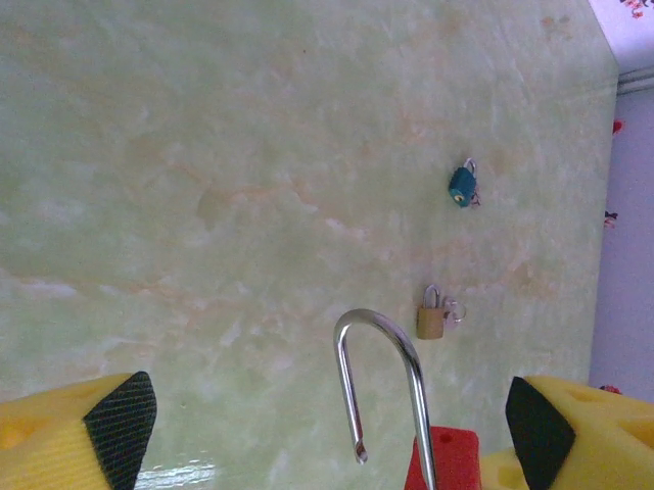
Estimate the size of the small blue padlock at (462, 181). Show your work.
Actual span ~ 3.5 cm
Edge pixels: (462, 165), (462, 206)
Span in the image = 206 - 165 = 41 px
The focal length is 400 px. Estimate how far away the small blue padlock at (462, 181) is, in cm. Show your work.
Depth = focal length * actual span / span in the image = 400 * 3.5 / 41 = 34.1 cm
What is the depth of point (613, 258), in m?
0.671
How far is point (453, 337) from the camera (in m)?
0.350
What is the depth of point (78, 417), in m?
0.070
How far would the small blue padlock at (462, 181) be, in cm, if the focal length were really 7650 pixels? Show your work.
Depth = focal length * actual span / span in the image = 7650 * 3.5 / 41 = 653.0 cm
